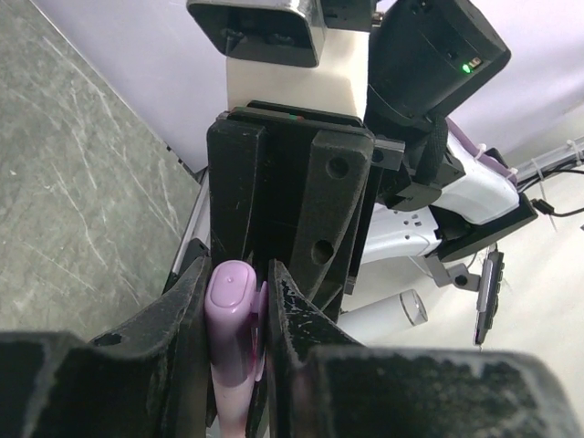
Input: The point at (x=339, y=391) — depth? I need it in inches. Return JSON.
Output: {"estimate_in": 1.3}
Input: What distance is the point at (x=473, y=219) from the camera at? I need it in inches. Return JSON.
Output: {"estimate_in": 17.9}
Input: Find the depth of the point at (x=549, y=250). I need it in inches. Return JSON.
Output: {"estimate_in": 36.9}
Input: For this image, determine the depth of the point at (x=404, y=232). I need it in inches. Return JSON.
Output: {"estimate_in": 18.9}
